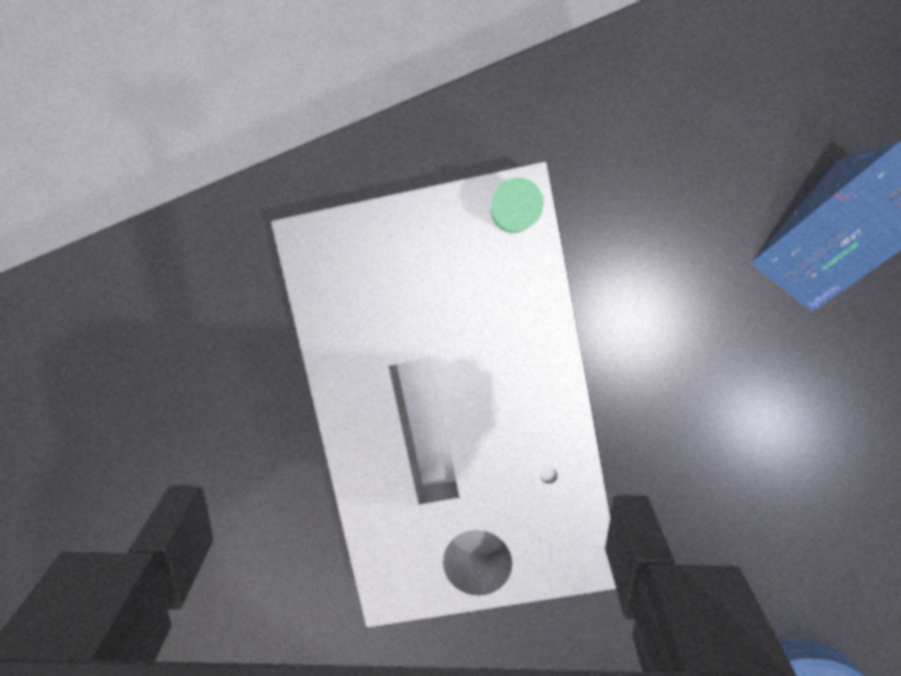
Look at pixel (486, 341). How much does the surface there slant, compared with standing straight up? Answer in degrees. 90
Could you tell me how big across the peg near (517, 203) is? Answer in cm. 2.1
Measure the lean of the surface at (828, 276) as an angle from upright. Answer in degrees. 56
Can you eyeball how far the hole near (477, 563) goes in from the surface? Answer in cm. 4.4
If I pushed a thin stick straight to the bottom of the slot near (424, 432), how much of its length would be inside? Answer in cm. 2.5
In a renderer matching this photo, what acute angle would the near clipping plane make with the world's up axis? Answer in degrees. 82
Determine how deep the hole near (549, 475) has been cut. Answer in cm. 0.6
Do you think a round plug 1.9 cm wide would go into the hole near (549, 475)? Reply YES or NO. NO
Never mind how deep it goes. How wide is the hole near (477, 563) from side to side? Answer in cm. 3.6
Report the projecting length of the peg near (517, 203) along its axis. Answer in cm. 4.2
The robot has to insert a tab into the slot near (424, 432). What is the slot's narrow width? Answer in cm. 2.2
